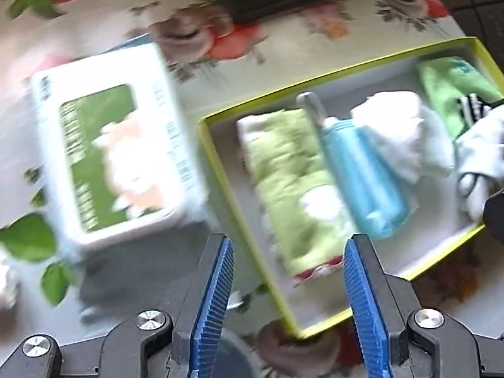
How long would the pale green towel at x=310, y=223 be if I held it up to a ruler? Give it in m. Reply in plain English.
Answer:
0.102 m, roughly.
